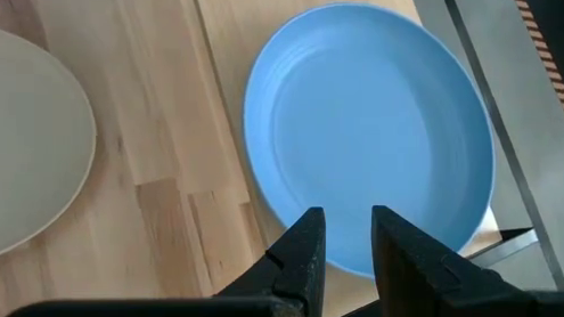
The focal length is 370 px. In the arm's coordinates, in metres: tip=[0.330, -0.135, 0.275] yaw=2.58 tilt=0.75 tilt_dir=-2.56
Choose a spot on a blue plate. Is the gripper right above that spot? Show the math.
Blue plate: pixel (369, 136)
Going straight down, the gripper lands at: (221, 259)
Gap right in the image ≈ 0.077 m
Gap up in the image ≈ 0.081 m
Image right, in the arm's axes = (cos(yaw), sin(yaw)) = (cos(2.58), sin(2.58)) = (-0.846, 0.533)
Image up, in the arm's axes = (-sin(yaw), cos(yaw)) = (-0.533, -0.846)
Move = gap right · image right + gap up · image up = 0.077 · (-0.846, 0.533) + 0.081 · (-0.533, -0.846) = (-0.108, -0.027) m
New position = tip + move = (0.330, -0.135) + (-0.108, -0.027) = (0.222, -0.162) m
Length of the move = √((-0.108)² + (-0.027)²) = 0.111 m
Lined up (within 0.02 m)? 0.111 ≥ 0.02, so no
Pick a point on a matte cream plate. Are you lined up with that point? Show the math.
Matte cream plate: pixel (17, 112)
Going straight down, the gripper lands at: (221, 259)
Gap right in the image ≈ -0.192 m
Gap up in the image ≈ 0.124 m
Image right, in the arm's axes = (cos(yaw), sin(yaw)) = (cos(2.58), sin(2.58)) = (-0.846, 0.533)
Image up, in the arm's axes = (-sin(yaw), cos(yaw)) = (-0.533, -0.846)
Move = gap right · image right + gap up · image up = -0.192 · (-0.846, 0.533) + 0.124 · (-0.533, -0.846) = (0.096, -0.207) m
New position = tip + move = (0.330, -0.135) + (0.096, -0.207) = (0.426, -0.342) m
Length of the move = √(0.096² + (-0.207)²) = 0.228 m
Lined up (within 0.02 m)? 0.228 ≥ 0.02, so no
